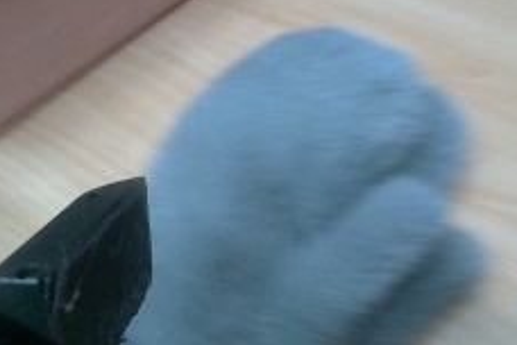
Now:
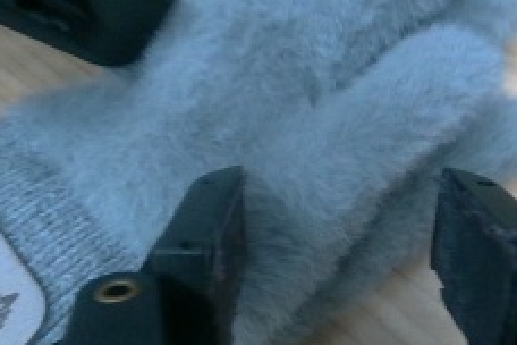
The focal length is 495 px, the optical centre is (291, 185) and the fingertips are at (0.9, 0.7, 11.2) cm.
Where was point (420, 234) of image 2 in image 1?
out of view
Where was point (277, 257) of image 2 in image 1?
out of view
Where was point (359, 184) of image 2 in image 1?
[341, 304]
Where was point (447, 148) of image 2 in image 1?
[409, 273]
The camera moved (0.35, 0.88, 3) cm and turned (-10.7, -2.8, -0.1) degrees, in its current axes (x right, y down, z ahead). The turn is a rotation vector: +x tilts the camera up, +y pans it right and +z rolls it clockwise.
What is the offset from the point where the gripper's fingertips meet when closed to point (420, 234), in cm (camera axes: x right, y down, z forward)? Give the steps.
In image 1: out of view, so can't triangulate
Estimated depth ≈ 13.2 cm
Right of the camera = (x - centre x) · depth / focal length = (420 - 291) · 13.2 / 495 = 3.4 cm
Down from the camera = (y - centre y) · depth / focal length = (234 - 185) · 13.2 / 495 = 1.3 cm
From the fingertips = (right, down, depth) - fingertips = (3.4, 1.3, 13.2) - (0.9, 0.7, 11.2) = (2.5, 0.6, 2.0) cm
Between the fingers? no
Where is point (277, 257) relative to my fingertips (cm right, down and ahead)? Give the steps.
In image 1: out of view, so can't triangulate
Estimated depth ≈ 10.2 cm
Right of the camera = (x - centre x) · depth / focal length = (277 - 291) · 10.2 / 495 = -0.3 cm
Down from the camera = (y - centre y) · depth / focal length = (257 - 185) · 10.2 / 495 = 1.5 cm
From the fingertips = (right, down, depth) - fingertips = (-0.3, 1.5, 10.2) - (0.9, 0.7, 11.2) = (-1.2, 0.8, -1.0) cm
Between the fingers? yes
